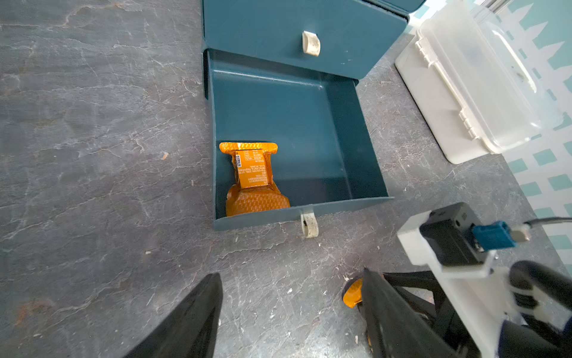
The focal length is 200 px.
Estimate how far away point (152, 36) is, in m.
0.258
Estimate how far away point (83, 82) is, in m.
0.209
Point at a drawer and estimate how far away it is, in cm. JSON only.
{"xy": [257, 29], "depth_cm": 17.4}
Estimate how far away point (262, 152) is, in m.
0.232
